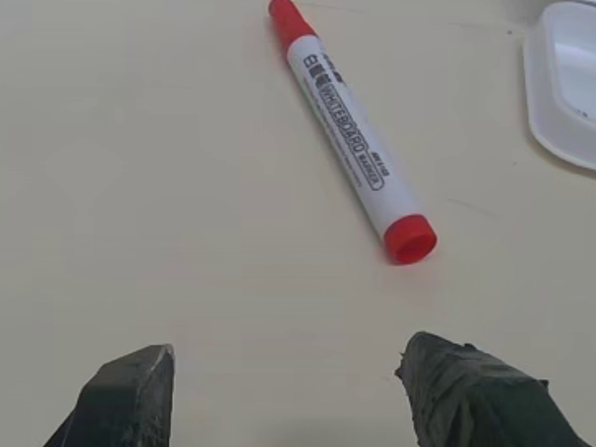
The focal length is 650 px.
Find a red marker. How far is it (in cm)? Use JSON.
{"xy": [352, 129], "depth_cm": 19.6}
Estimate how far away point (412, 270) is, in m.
0.18
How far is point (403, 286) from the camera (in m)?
0.18
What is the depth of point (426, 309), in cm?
17.1
